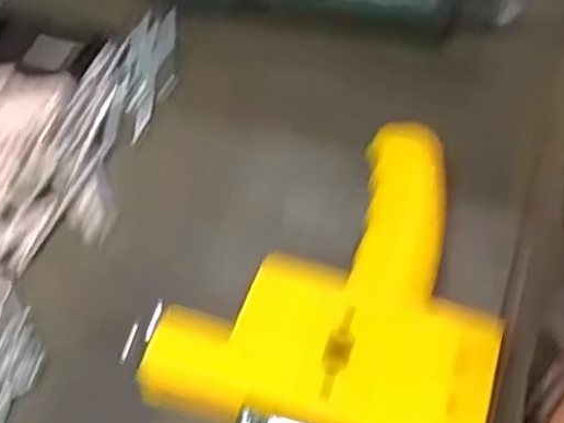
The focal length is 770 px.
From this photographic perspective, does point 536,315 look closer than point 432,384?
No

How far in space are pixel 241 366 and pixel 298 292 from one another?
3.7 cm

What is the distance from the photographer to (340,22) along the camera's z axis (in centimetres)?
47.9

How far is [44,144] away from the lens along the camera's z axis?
1.346 feet

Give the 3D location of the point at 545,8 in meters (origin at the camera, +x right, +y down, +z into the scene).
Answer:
(0.164, -0.126, 0.475)

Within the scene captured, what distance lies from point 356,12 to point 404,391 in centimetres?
27.0

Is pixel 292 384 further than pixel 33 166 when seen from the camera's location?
No

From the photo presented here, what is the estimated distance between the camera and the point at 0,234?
0.374 meters

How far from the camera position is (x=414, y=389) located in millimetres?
282

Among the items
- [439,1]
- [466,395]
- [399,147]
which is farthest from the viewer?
[439,1]

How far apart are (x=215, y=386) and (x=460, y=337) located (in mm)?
95

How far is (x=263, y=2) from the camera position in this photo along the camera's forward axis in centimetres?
48.1

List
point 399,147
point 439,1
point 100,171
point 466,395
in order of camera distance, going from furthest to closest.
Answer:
point 439,1 > point 100,171 > point 399,147 > point 466,395

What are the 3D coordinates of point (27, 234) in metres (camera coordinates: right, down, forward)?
(-0.120, 0.011, 0.374)

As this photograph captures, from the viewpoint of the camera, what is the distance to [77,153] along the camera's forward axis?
40.6 centimetres

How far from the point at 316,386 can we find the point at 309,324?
2.4 cm

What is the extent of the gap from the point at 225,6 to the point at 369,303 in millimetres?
250

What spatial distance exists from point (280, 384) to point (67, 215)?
161mm

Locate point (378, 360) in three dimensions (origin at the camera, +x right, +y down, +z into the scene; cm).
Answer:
(3.6, 5.6, 28.9)

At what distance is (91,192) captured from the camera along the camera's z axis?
1.302 ft

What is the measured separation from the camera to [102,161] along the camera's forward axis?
0.406 m

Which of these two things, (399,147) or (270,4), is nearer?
(399,147)

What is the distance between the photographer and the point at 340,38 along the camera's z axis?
0.481 meters
